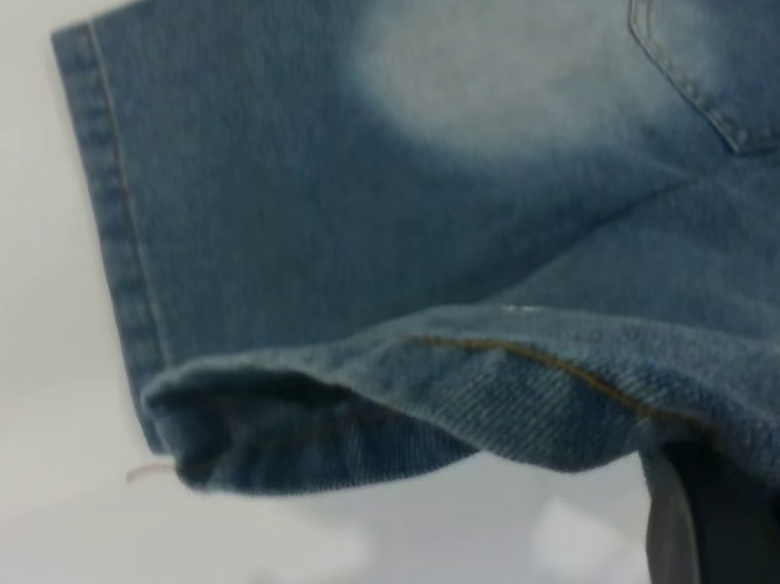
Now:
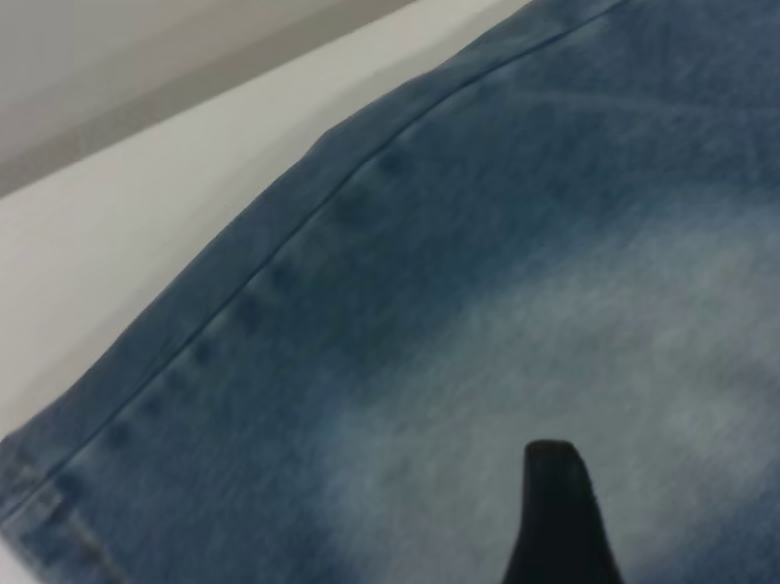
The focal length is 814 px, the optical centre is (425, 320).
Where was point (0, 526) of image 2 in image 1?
out of view
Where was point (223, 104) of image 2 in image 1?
out of view
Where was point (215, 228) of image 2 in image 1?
out of view
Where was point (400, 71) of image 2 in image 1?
out of view
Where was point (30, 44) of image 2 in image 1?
out of view
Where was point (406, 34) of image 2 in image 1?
out of view
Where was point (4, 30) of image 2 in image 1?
out of view
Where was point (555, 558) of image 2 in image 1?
on the gripper
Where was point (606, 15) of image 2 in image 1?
out of view
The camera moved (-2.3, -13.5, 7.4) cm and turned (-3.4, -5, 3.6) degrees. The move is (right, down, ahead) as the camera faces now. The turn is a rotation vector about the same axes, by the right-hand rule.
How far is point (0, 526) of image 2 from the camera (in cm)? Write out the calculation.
Match in image 1: out of view, so can't triangulate
Depth ≈ 28.1 cm
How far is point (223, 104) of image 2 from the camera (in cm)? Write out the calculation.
Match in image 1: out of view, so can't triangulate
Depth ≈ 30.5 cm
